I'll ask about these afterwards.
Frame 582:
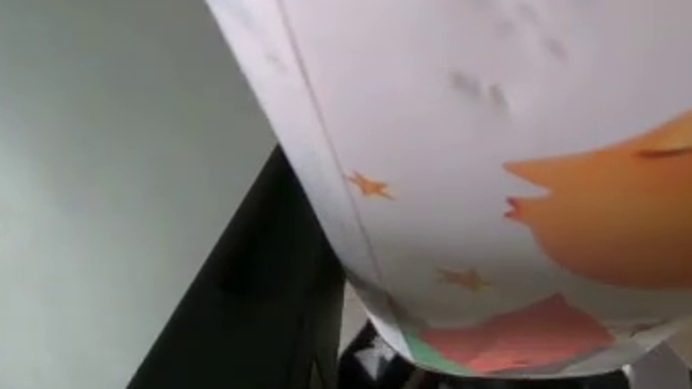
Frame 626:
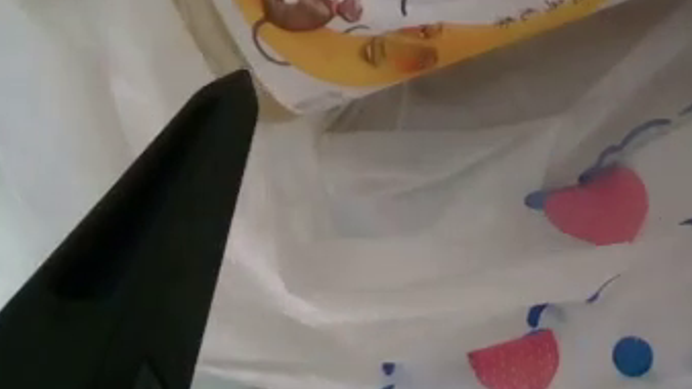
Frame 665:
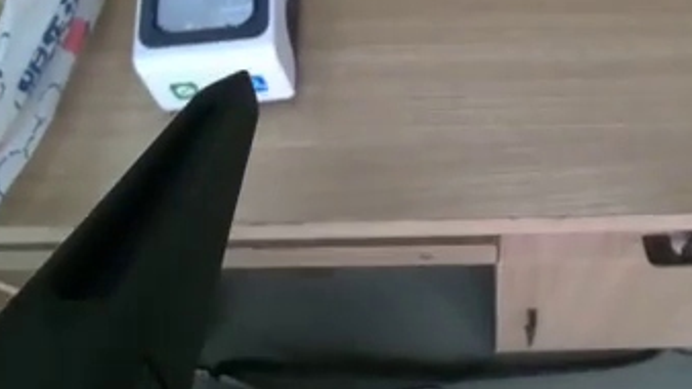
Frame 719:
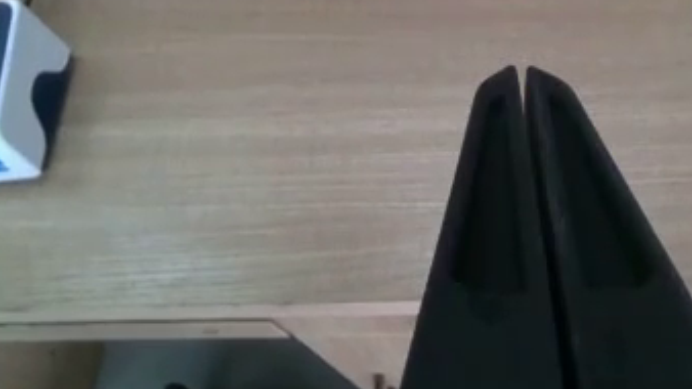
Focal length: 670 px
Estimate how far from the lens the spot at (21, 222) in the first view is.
1.48 meters
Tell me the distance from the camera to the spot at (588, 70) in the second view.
0.16 meters
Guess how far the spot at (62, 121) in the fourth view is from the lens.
0.52 meters
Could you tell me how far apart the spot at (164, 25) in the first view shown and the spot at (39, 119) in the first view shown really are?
0.34 meters
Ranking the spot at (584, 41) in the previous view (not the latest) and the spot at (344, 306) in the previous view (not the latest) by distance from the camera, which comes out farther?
the spot at (344, 306) in the previous view (not the latest)
